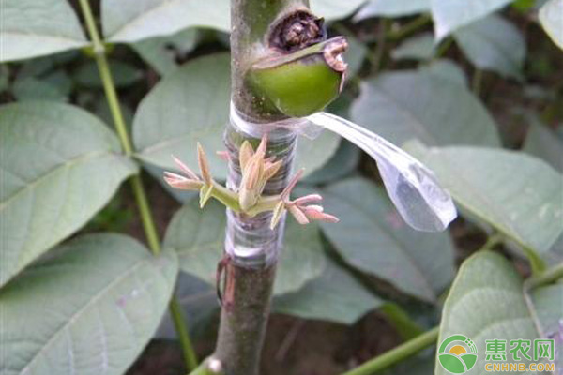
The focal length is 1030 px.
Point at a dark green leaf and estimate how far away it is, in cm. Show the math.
Position in the image: (423, 111)
Endpoints: (357, 99), (494, 124)
Size in the image = √((494 − 357)² + (124 − 99)²) = 139 px
Actual size ≈ 7.1 cm
Distance from the camera = focal length × actual size / size in the image = 1030 × 7.1 / 139 = 52.6 cm
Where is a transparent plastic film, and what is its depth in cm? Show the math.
Position in the image: (256, 228)
Endpoints: (251, 267), (266, 123)
Size in the image = √((266 − 251)² + (267 − 123)²) = 145 px
Actual size ≈ 4.4 cm
Distance from the camera = focal length × actual size / size in the image = 1030 × 4.4 / 145 = 31.3 cm
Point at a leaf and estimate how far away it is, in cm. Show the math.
Position in the image: (201, 119)
Endpoints: (139, 106), (336, 145)
Size in the image = √((336 − 139)² + (145 − 106)²) = 201 px
Actual size ≈ 8.3 cm
Distance from the camera = focal length × actual size / size in the image = 1030 × 8.3 / 201 = 42.5 cm
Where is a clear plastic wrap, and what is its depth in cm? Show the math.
Position in the image: (283, 144)
Endpoints: (227, 184), (435, 178)
Size in the image = √((435 − 227)² + (184 − 178)²) = 208 px
Actual size ≈ 5.8 cm
Distance from the camera = focal length × actual size / size in the image = 1030 × 5.8 / 208 = 28.7 cm
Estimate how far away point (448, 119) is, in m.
0.524
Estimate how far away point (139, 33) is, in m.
0.407
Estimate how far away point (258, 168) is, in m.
0.276
